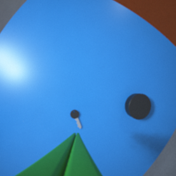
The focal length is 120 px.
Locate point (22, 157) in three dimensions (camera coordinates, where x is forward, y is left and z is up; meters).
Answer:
(0.230, 0.160, -0.171)

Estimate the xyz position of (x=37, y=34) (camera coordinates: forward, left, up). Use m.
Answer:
(0.240, 0.115, 0.124)

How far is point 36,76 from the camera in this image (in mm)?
238

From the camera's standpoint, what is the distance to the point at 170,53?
0.255 metres

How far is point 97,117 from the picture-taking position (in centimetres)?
24.2

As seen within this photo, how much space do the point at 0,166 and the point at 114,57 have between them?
16.56 inches

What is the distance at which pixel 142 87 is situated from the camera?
0.814 feet

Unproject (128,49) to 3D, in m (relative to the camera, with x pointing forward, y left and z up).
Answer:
(0.249, -0.091, 0.087)

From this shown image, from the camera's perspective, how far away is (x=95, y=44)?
0.246 meters

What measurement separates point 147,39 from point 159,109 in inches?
6.71

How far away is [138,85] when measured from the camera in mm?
248

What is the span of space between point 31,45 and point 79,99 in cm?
16.2

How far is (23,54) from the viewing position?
237mm

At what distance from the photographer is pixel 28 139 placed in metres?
0.233

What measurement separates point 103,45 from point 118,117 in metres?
0.156

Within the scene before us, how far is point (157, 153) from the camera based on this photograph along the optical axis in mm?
247
